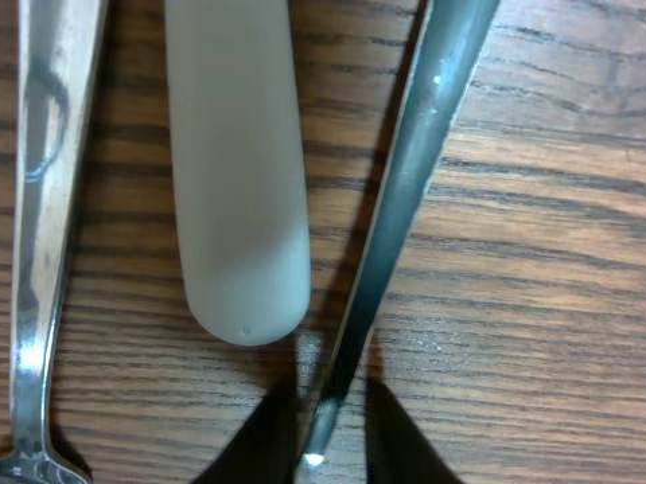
Q1. Does the point at (350,223) lie farther from the camera than the point at (452,440)?
(a) Yes
(b) No
A1. b

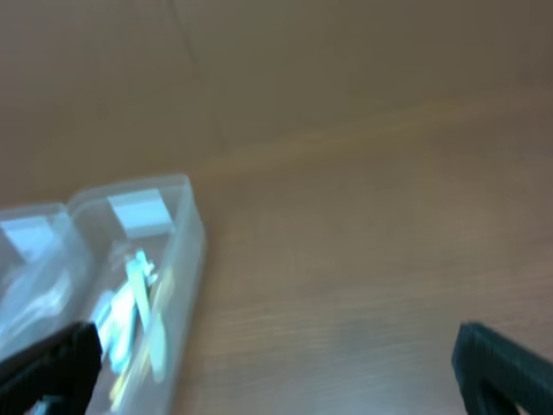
Q2. Does the point at (107,312) lie farther from the camera than the point at (262,36)?
(a) No
(b) Yes
A2. a

